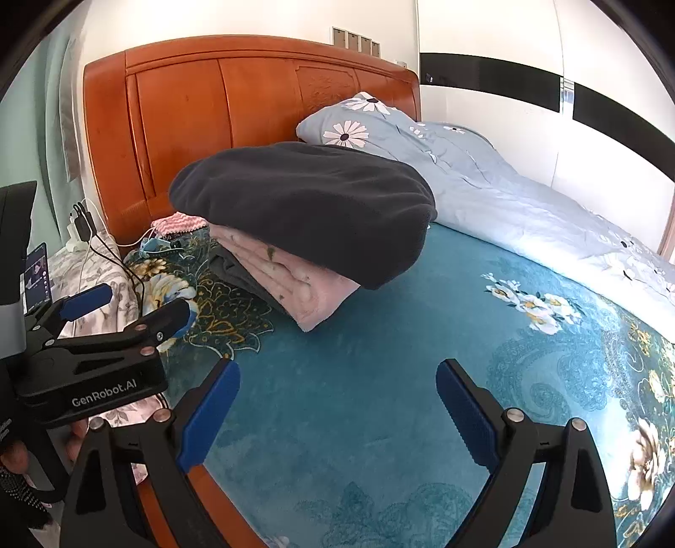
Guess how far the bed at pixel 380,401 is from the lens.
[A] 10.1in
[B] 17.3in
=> [A] 10.1in
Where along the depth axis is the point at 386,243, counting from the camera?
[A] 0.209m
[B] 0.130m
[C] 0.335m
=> [A] 0.209m
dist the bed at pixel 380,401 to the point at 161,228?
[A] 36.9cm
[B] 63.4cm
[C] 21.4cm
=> [B] 63.4cm
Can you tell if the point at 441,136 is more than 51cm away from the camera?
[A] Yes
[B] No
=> [A] Yes
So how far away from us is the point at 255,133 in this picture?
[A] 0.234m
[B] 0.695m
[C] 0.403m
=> [B] 0.695m
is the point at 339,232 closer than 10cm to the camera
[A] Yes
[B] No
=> [B] No
